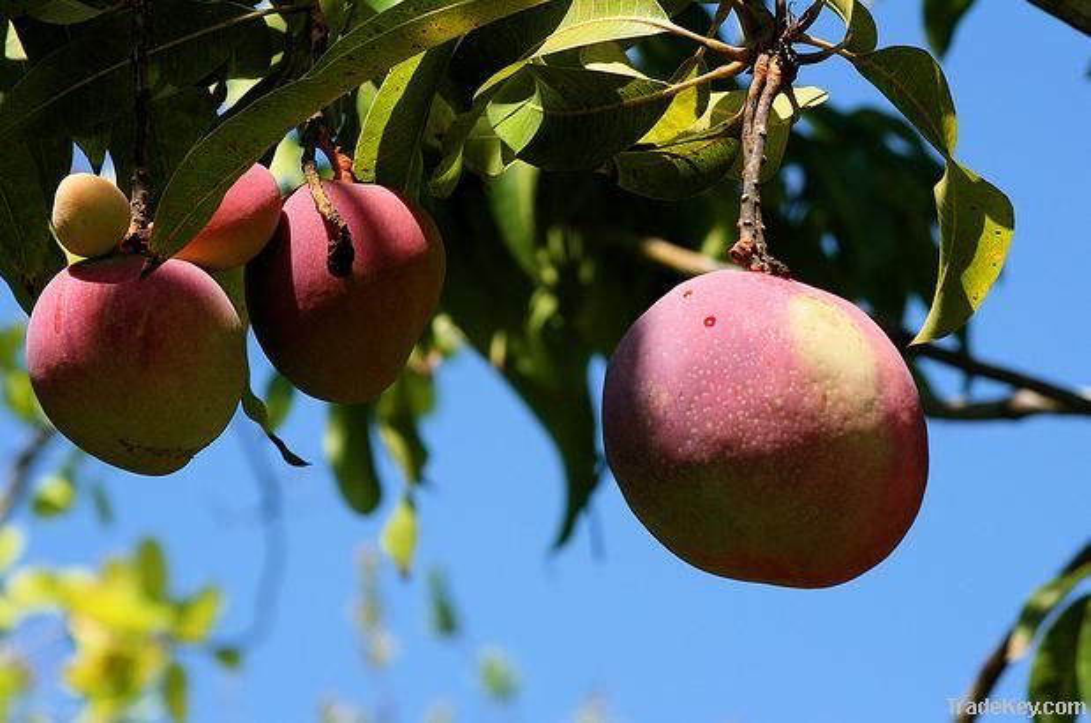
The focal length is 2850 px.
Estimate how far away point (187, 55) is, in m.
0.933
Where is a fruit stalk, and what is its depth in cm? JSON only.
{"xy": [753, 168], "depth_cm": 82.2}
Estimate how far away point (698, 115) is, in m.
0.914
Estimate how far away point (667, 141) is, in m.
0.910
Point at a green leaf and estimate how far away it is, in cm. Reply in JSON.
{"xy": [966, 247], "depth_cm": 85.9}
